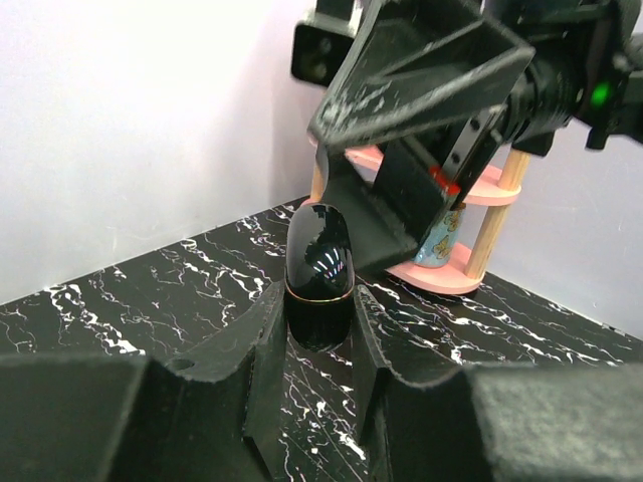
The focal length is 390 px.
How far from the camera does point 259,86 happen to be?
71.2cm

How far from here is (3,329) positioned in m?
0.498

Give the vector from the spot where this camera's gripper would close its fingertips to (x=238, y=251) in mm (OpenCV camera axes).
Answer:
(-152, -7, 569)

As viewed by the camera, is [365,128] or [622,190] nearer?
[365,128]

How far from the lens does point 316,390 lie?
1.569ft

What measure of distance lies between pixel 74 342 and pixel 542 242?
79.0 centimetres

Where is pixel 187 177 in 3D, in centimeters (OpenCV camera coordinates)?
(-23.5, -11.7, 67.8)

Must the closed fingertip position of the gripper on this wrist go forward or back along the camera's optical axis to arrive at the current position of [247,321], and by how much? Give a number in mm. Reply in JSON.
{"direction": "back", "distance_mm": 45}

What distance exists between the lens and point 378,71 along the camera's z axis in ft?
0.452

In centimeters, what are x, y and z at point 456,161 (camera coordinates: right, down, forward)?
(6.6, -4.1, 19.2)

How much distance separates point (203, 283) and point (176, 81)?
12.33 inches

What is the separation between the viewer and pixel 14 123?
461 millimetres

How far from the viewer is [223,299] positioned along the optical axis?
0.600 m

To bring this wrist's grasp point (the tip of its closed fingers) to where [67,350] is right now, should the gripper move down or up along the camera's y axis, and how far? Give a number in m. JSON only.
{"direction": "down", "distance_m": 0.113}

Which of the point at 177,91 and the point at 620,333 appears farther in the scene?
the point at 620,333

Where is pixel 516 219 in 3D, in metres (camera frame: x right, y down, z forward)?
(0.379, -0.049, 0.762)

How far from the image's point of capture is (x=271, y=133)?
2.582ft

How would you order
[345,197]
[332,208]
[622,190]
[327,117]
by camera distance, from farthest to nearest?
[622,190] → [345,197] → [332,208] → [327,117]

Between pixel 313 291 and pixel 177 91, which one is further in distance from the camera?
pixel 177 91

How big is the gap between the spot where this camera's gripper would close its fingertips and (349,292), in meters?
0.026

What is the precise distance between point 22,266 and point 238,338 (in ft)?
1.957

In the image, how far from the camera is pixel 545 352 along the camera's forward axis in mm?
583

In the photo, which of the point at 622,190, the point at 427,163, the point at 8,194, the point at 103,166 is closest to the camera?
the point at 427,163

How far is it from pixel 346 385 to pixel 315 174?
46.9 cm

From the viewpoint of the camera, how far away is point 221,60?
2.068 feet

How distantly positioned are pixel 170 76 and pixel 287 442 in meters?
0.525

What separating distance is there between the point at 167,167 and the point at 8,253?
24.8cm
